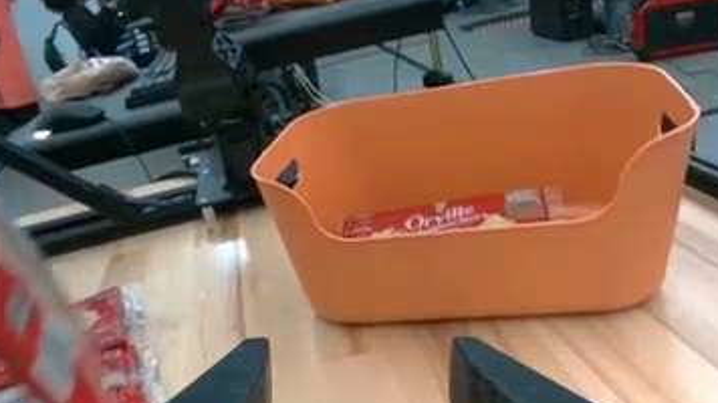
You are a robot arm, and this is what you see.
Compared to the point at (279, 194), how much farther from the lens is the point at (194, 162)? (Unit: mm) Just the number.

398

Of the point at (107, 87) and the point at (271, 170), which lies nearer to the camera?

point at (271, 170)

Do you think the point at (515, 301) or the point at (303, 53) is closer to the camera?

point at (515, 301)

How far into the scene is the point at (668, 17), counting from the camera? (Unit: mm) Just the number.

3858

